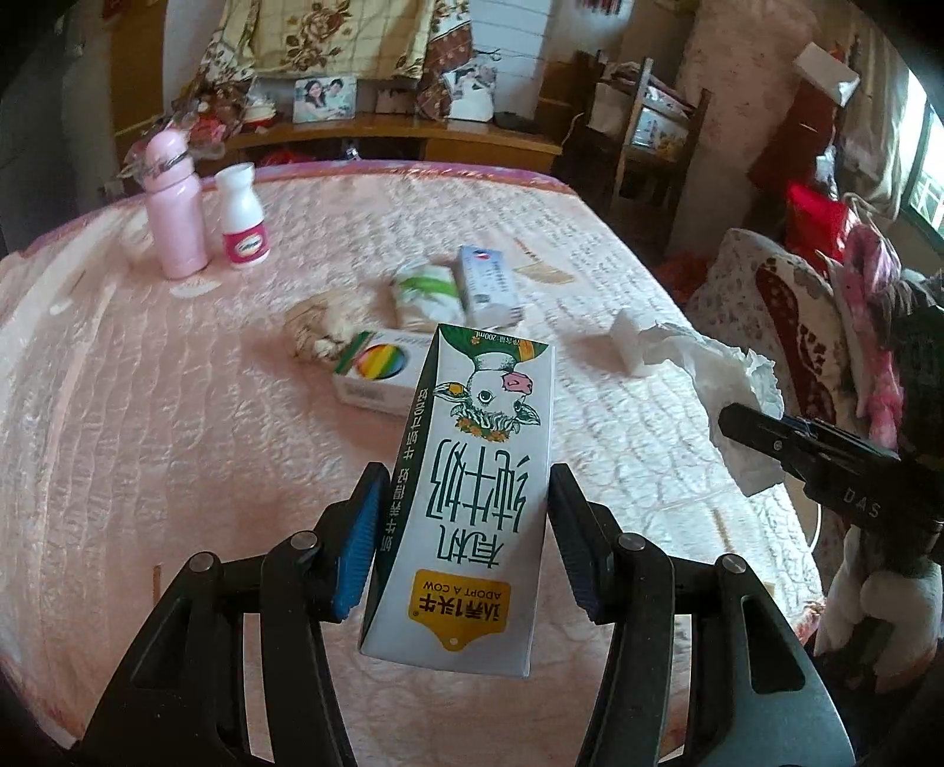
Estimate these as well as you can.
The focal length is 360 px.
1. Would the tissue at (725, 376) be in the half of this photo touching the neighbouring image if the neighbour went on the left?
No.
2. To lose sight of the tissue as quickly as possible by panning, which way should the camera go, right or left?
Left.
